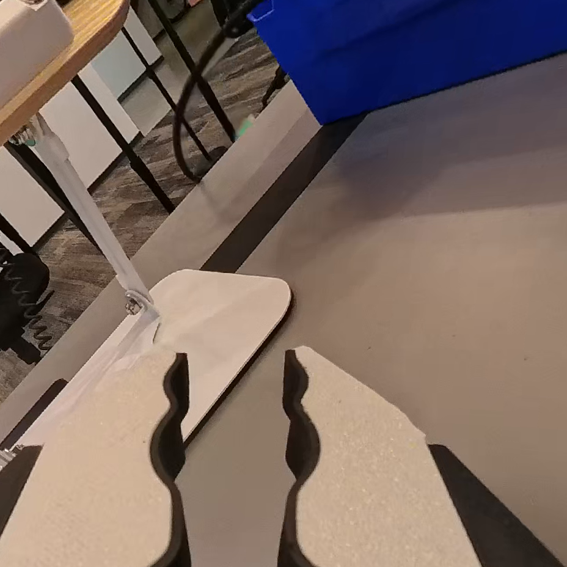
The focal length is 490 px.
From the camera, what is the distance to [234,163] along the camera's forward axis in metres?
0.522

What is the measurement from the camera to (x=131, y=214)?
3453 millimetres

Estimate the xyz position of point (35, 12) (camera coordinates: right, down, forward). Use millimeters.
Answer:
(-104, -108, 225)

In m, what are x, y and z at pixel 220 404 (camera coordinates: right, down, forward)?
(-0.034, 0.066, 0.254)

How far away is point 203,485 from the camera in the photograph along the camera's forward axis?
0.215 meters

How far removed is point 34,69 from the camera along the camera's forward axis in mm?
232

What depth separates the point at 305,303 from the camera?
0.284 metres

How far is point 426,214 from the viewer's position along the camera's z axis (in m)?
0.286

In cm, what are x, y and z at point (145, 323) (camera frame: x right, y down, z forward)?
(-10.0, 3.1, 34.9)

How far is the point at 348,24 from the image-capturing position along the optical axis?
37.5 cm

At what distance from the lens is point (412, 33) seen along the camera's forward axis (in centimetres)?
35.8

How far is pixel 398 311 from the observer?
0.239 metres
